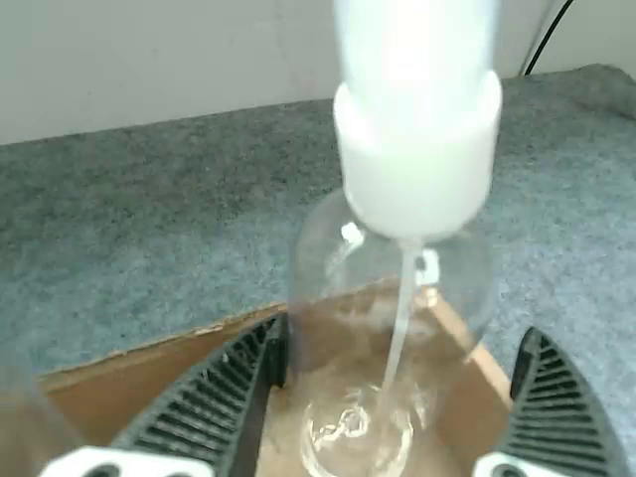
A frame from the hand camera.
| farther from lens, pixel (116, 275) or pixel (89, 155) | Pixel (89, 155) |
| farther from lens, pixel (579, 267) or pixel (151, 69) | Pixel (151, 69) |
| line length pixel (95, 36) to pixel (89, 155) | 6.3 cm |
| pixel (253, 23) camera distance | 26.1 cm |
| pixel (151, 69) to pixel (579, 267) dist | 25.1 cm |
